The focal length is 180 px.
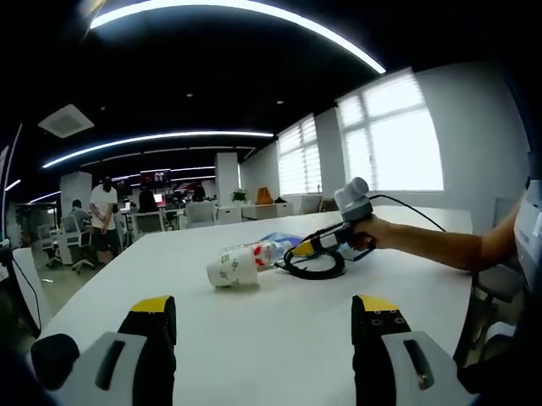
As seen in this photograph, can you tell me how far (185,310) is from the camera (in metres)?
0.223

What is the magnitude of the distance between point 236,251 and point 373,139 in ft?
10.127

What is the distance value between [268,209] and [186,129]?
10.399 feet

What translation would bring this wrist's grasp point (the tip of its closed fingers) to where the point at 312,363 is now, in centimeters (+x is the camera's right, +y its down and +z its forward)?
(4.4, 10.1, 0.3)

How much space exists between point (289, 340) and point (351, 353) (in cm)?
7.5

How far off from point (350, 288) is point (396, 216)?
0.896 metres

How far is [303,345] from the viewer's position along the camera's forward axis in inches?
6.16

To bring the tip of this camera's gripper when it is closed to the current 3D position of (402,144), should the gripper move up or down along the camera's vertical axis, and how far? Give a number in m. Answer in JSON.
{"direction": "up", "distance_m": 1.061}

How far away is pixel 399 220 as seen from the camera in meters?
0.782

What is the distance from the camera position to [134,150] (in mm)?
3959

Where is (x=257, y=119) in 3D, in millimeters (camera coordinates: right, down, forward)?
(-340, -2502, 4374)

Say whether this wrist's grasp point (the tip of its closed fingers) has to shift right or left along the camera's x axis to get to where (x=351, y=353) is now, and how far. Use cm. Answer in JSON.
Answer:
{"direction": "right", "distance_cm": 8.7}

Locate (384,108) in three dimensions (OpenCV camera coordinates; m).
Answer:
(1.873, -1.709, 2.137)

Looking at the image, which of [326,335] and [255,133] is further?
[255,133]

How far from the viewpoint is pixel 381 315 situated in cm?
6.9

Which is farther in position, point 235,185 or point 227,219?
point 235,185

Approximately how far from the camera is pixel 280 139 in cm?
515.7

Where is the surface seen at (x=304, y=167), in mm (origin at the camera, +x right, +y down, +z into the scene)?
(843, -1100, 4295)

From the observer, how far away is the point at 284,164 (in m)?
5.105

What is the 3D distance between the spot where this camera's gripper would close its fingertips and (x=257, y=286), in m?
0.208

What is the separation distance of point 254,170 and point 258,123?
6.123 feet

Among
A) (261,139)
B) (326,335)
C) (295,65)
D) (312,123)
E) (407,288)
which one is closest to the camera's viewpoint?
(326,335)

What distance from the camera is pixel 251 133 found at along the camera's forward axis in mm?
4852

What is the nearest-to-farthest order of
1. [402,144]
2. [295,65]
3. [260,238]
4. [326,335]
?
[326,335] → [260,238] → [402,144] → [295,65]

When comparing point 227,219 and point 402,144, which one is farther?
point 227,219

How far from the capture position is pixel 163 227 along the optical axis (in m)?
2.252

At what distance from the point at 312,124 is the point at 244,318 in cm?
444.5
